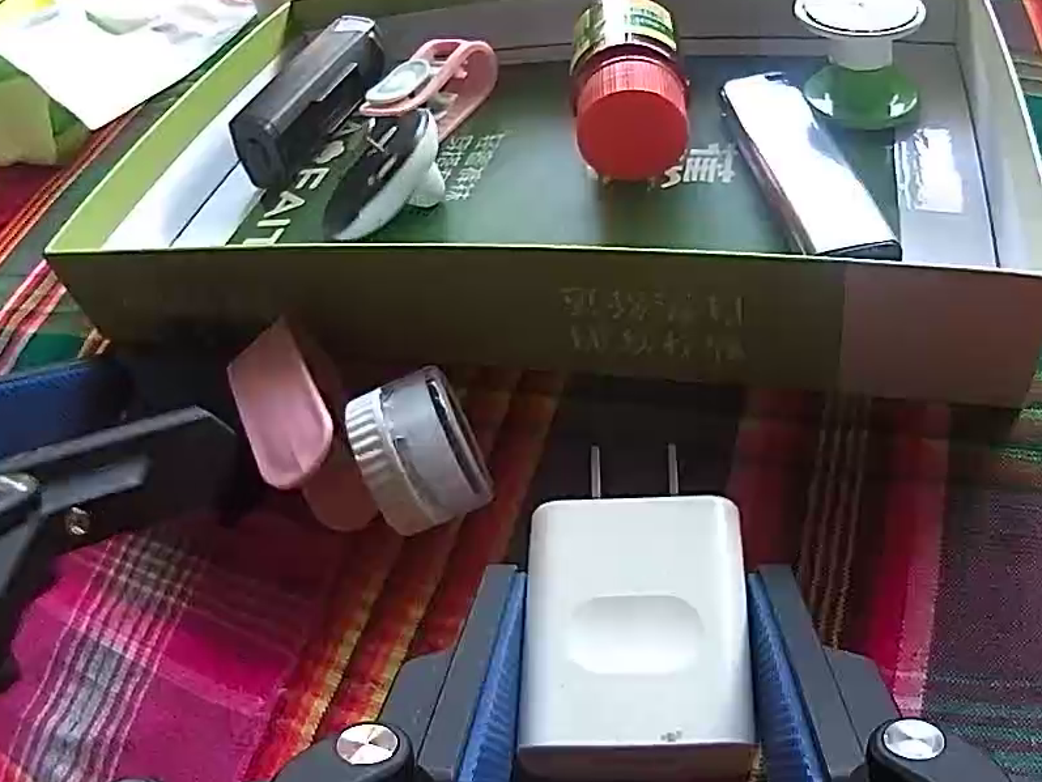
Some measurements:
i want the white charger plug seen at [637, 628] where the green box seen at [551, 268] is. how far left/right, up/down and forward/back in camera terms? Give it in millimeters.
left 15 millimeters, up 54 millimeters, forward 32 millimeters
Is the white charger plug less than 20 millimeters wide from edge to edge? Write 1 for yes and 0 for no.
0
